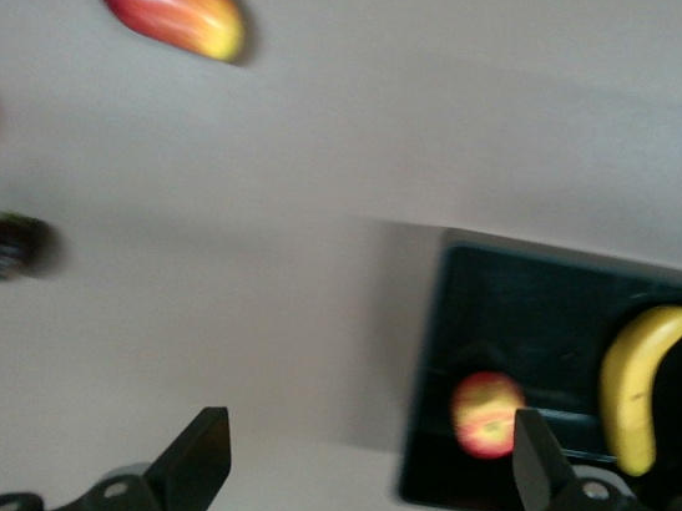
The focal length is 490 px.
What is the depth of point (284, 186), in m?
0.457
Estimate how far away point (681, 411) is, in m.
0.506
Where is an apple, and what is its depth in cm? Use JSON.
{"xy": [488, 399], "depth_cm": 44.3}
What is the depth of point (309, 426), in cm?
52.1
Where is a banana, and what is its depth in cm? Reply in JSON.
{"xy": [640, 347], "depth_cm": 44.9}
